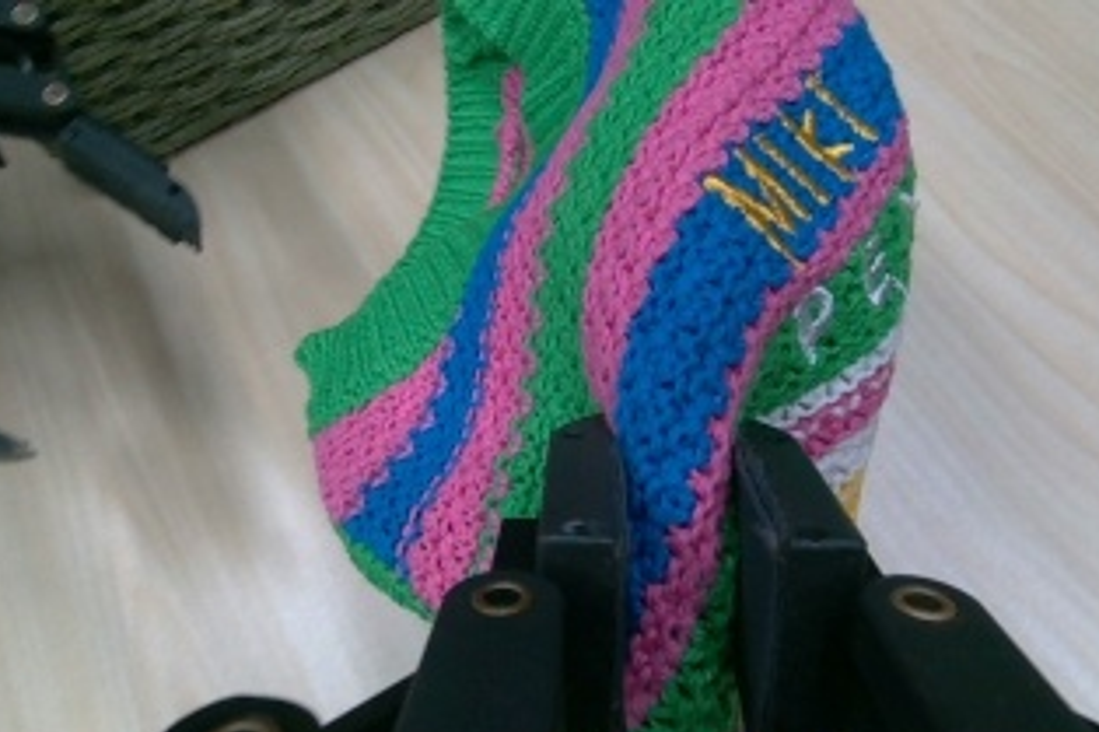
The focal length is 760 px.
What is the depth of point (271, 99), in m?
0.315
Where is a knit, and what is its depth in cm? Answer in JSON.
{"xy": [649, 274], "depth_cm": 9.3}
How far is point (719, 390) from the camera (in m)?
0.090
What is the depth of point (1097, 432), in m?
0.230
